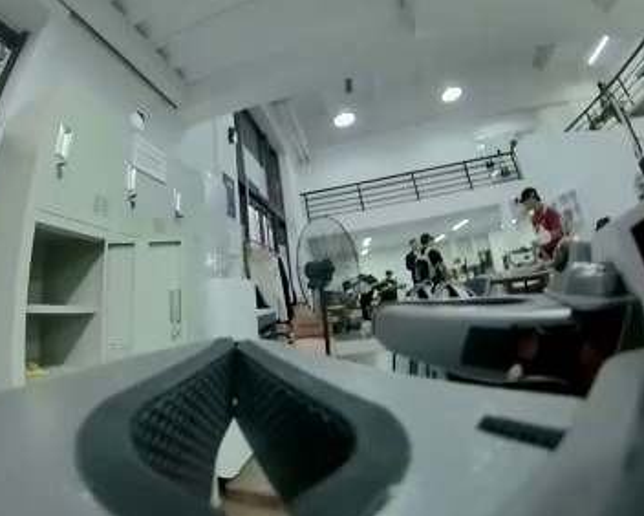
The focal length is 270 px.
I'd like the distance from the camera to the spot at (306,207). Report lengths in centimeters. 696.2 centimeters
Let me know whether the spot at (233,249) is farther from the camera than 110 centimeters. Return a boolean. true
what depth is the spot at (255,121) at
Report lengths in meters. 5.076 meters
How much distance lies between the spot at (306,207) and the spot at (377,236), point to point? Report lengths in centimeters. 187.2 centimeters
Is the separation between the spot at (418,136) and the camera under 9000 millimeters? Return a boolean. true
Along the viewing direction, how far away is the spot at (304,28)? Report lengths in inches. 59.5 inches
